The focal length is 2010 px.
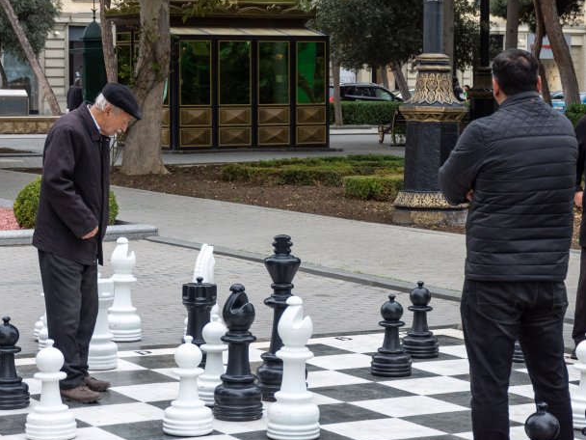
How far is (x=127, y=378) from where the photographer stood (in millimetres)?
10989

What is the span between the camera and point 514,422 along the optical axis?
960cm

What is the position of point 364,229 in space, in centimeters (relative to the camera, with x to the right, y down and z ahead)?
(81, 10, 2275)

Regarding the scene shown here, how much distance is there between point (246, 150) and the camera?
4416cm

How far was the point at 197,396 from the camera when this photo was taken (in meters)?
9.25

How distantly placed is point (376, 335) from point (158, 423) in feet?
12.8

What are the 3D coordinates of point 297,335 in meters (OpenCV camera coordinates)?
(0.02, 0.52, 9.18)

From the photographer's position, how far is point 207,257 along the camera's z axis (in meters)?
11.2

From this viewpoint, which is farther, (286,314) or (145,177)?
(145,177)

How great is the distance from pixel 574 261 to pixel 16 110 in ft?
169

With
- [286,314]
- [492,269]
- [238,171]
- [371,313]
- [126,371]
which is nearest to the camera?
[492,269]

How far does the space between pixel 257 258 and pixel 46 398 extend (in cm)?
1008

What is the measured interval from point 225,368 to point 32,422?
182 cm

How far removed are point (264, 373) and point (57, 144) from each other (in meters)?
1.64

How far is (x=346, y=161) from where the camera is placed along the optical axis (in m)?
34.6

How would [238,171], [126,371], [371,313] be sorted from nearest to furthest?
[126,371] < [371,313] < [238,171]

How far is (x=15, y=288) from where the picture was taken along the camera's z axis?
16.3 meters

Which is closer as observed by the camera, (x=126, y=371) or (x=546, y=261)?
(x=546, y=261)

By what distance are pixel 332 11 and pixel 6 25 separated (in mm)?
20902

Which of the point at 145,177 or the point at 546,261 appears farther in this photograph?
the point at 145,177

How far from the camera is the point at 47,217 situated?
1013cm

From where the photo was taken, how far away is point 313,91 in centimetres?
4505

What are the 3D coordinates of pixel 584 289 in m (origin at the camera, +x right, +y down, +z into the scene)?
(1.68, 0.40, 11.64)
